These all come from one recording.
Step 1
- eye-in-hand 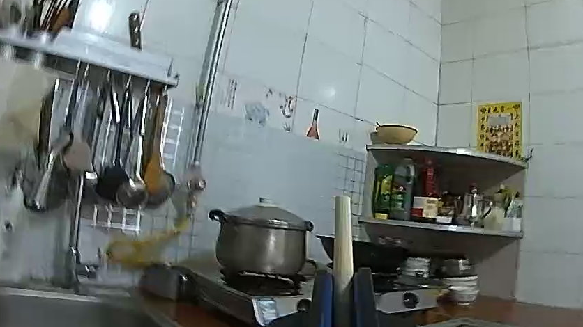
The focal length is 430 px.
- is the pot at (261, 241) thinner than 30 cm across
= yes
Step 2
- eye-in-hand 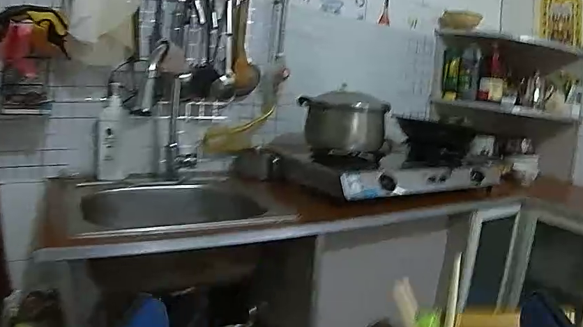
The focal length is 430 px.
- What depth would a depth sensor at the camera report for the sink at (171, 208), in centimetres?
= 99.4
